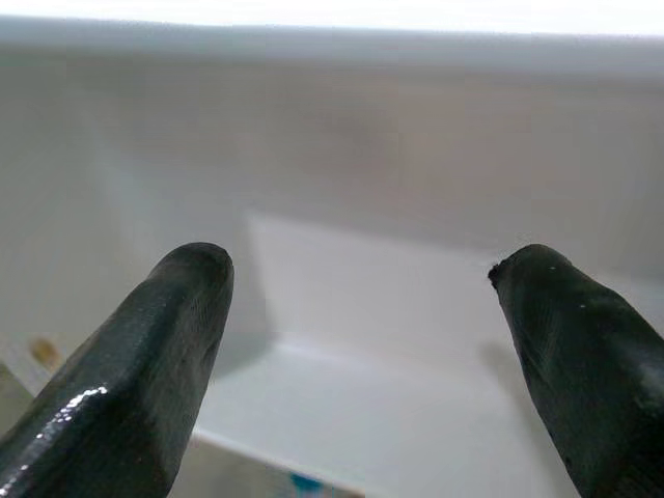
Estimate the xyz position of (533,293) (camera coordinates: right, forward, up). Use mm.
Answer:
(39, 82, -10)

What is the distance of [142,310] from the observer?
0.211 ft

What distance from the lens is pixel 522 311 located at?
0.283 ft

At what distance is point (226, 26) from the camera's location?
79 millimetres

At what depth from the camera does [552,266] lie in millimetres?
83

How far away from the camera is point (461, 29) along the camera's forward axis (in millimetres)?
74

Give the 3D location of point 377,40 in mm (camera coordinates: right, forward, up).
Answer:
(8, 73, 35)

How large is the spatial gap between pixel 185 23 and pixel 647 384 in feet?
0.32

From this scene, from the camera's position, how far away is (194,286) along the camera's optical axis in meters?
0.07

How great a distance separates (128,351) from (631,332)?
0.241 ft

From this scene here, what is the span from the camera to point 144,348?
6.0 centimetres

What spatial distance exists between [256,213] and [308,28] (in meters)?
0.10

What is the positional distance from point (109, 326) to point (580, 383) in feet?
0.25

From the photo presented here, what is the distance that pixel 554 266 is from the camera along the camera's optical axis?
3.28 inches

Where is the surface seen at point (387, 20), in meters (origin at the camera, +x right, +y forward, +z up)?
(0.009, 0.073, 0.039)

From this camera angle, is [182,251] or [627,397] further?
[182,251]

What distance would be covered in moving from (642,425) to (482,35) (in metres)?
0.07

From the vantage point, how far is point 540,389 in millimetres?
81

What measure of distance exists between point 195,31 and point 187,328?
57 mm
